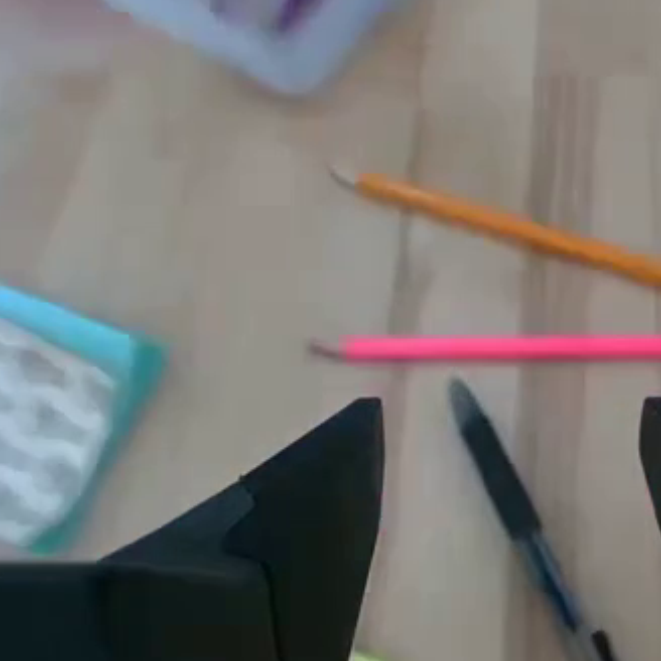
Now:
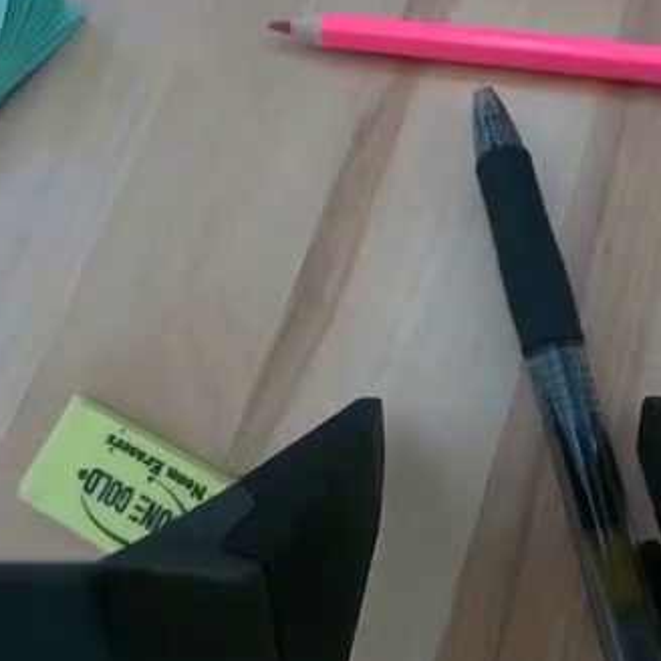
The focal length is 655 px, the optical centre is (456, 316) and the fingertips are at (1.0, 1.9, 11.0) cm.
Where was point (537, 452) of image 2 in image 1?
[527, 608]
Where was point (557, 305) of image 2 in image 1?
[521, 504]
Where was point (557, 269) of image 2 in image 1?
[516, 482]
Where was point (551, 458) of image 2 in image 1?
[540, 606]
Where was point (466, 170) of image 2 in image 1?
[450, 427]
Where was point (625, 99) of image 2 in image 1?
[534, 367]
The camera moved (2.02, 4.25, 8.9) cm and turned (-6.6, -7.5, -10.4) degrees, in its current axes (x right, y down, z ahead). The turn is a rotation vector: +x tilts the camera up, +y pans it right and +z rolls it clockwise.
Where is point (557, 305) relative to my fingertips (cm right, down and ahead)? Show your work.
Same point in image 1: (521, 504)
Lens distortion: small
Corrected for the turn = (521, 504) rotated by (6.6, 7.5, 10.4) degrees = (578, 444)
Disparity in y = 444 - 305 = 139 px
Pixels from centre = 444 - 316 = 128 px
Depth = (focal length * move down - pixels from centre * move ahead) / disparity = (655 * 4.25 - 128 * 8.9) / 139 = (2783.75 - 1139.2) / 139 = 1644.55 / 139 = 11.8 cm
Right of the camera = (x - centre x) * depth / focal length = (557 - 456) * 11.8 / 655 = 1.8 cm
Down from the camera = (y - centre y) * depth / focal length = (305 - 316) * 11.8 / 655 = -0.2 cm
From the fingertips = (right, down, depth) - fingertips = (1.8, -0.2, 11.8) - (1.0, 1.9, 11.0) = (0.8, -2.1, 0.8) cm
If I closed now, would that point be between the fingertips? no
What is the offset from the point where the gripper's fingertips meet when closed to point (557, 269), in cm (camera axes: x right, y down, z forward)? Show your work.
Same point in image 1: (516, 482)
Lens distortion: small
Corrected for the turn = (516, 482) rotated by (6.6, 7.5, 10.4) degrees = (577, 422)
Disparity in y = 422 - 269 = 153 px
Pixels from centre = 422 - 316 = 106 px
Depth = (focal length * move down - pixels from centre * move ahead) / disparity = (655 * 4.25 - 106 * 8.9) / 153 = (2783.75 - 943.4) / 153 = 1840.35 / 153 = 12.0 cm
Right of the camera = (x - centre x) * depth / focal length = (557 - 456) * 12.0 / 655 = 1.9 cm
Down from the camera = (y - centre y) * depth / focal length = (269 - 316) * 12.0 / 655 = -0.9 cm
From the fingertips = (right, down, depth) - fingertips = (1.9, -0.9, 12.0) - (1.0, 1.9, 11.0) = (0.9, -2.8, 1.0) cm
If I closed now, would that point be between the fingertips? no
